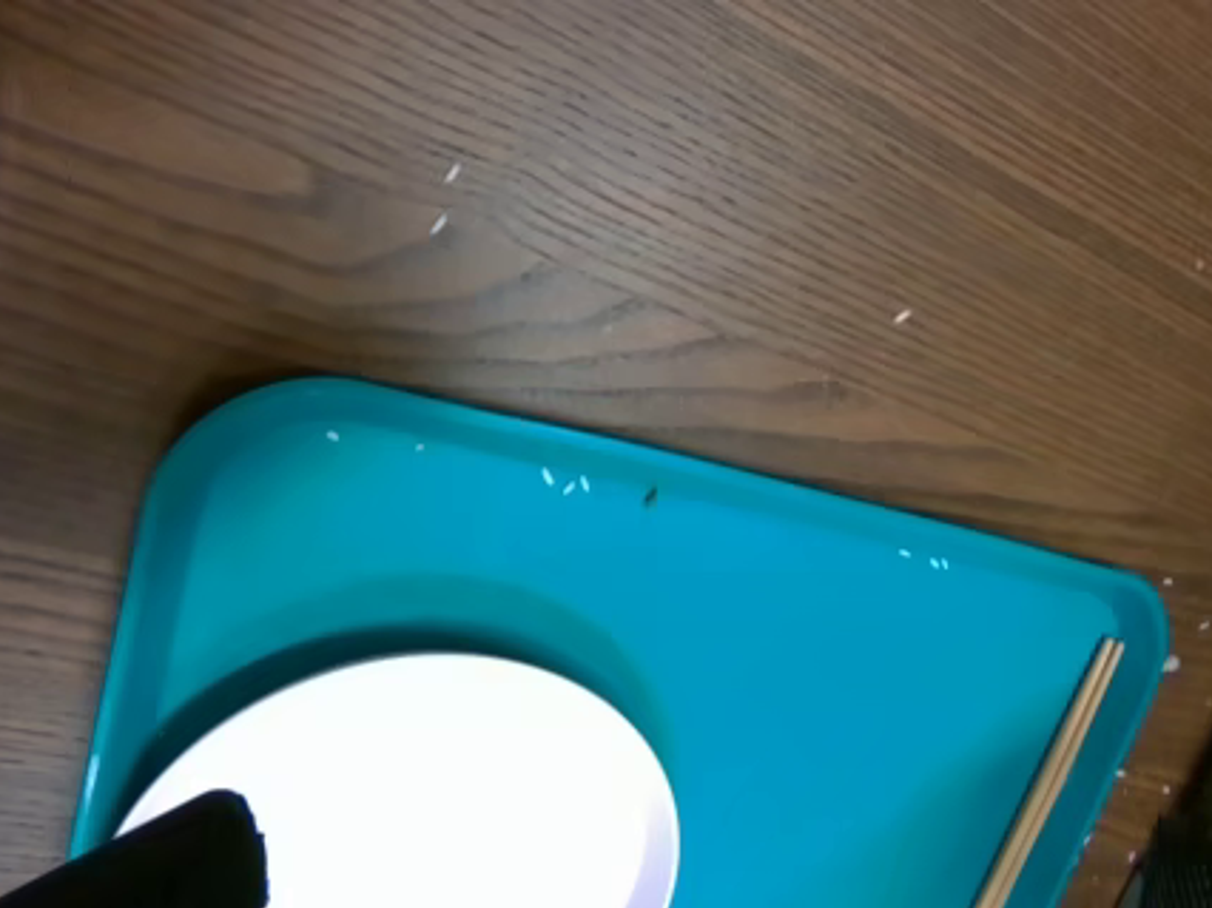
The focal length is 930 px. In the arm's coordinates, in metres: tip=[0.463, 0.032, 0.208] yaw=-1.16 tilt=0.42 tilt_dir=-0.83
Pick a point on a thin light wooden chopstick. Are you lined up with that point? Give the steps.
Thin light wooden chopstick: at (1039, 798)
Where the gripper would land: (435, 427)
Error right in the picture ≈ 0.260 m
Error up in the picture ≈ -0.200 m
Picture right, in the arm's axes = (cos(yaw), sin(yaw)) = (cos(-1.16), sin(-1.16)) = (0.399, -0.917)
Picture up, in the arm's axes = (-sin(yaw), cos(yaw)) = (0.917, 0.399)
Move = error right × picture right + error up × picture up = 0.260 × (0.399, -0.917) + (-0.200) × (0.917, 0.399) = (-0.080, -0.318) m
New position = tip + move = (0.463, 0.032) + (-0.080, -0.318) = (0.383, -0.286) m
Length of the move = √((-0.080)² + (-0.318)²) = 0.328 m
Lined up (within 0.02 m)? 0.328 ≥ 0.02, so no
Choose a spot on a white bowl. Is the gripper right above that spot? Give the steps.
White bowl: at (453, 784)
Where the gripper would land: (435, 427)
Error right in the picture ≈ -0.004 m
Error up in the picture ≈ -0.120 m
Picture right, in the arm's axes = (cos(yaw), sin(yaw)) = (cos(-1.16), sin(-1.16)) = (0.399, -0.917)
Picture up, in the arm's axes = (-sin(yaw), cos(yaw)) = (0.917, 0.399)
Move = error right × picture right + error up × picture up = -0.004 × (0.399, -0.917) + (-0.120) × (0.917, 0.399) = (-0.112, -0.044) m
New position = tip + move = (0.463, 0.032) + (-0.112, -0.044) = (0.351, -0.012) m
Length of the move = √((-0.112)² + (-0.044)²) = 0.120 m
Lined up (within 0.02 m)? 0.120 ≥ 0.02, so no
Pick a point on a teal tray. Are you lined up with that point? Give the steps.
Teal tray: at (837, 644)
Where the gripper would land: (435, 427)
Error right in the picture ≈ 0.145 m
Error up in the picture ≈ -0.100 m
Picture right, in the arm's axes = (cos(yaw), sin(yaw)) = (cos(-1.16), sin(-1.16)) = (0.399, -0.917)
Picture up, in the arm's axes = (-sin(yaw), cos(yaw)) = (0.917, 0.399)
Move = error right × picture right + error up × picture up = 0.145 × (0.399, -0.917) + (-0.100) × (0.917, 0.399) = (-0.034, -0.173) m
New position = tip + move = (0.463, 0.032) + (-0.034, -0.173) = (0.429, -0.141) m
Length of the move = √((-0.034)² + (-0.173)²) = 0.176 m
Lined up (within 0.02 m)? 0.176 ≥ 0.02, so no
